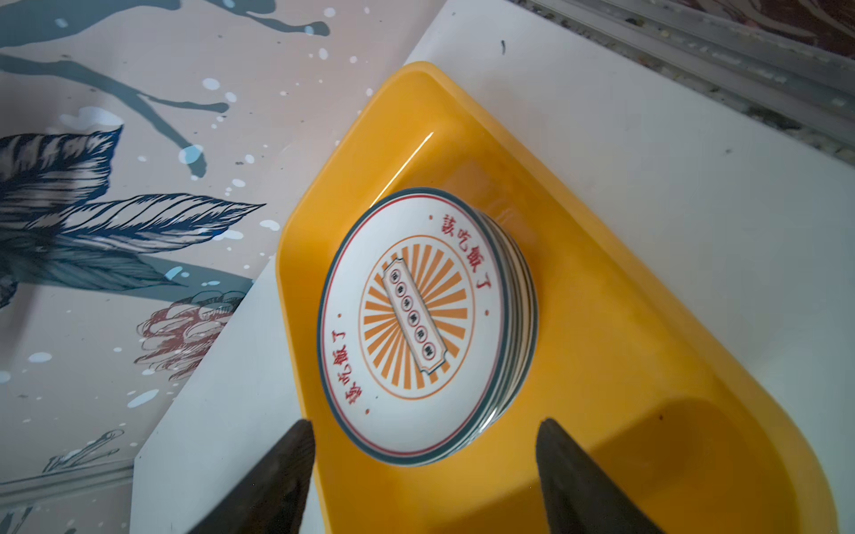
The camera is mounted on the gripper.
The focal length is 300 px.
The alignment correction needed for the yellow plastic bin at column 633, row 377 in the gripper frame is 0.125 metres to the right and 0.049 metres down.
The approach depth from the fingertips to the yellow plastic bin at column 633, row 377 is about 0.067 metres.
